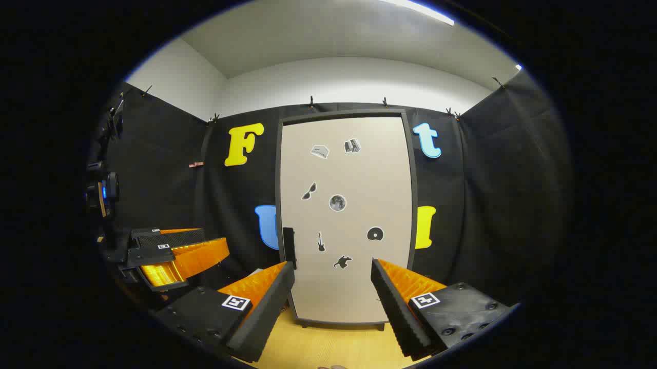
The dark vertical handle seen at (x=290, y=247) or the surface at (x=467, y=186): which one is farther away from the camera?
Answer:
the surface at (x=467, y=186)
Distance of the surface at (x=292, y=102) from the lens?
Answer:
1025 mm
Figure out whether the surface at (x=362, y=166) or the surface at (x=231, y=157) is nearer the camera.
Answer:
the surface at (x=362, y=166)
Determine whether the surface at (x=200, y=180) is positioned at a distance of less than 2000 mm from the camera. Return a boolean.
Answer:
true
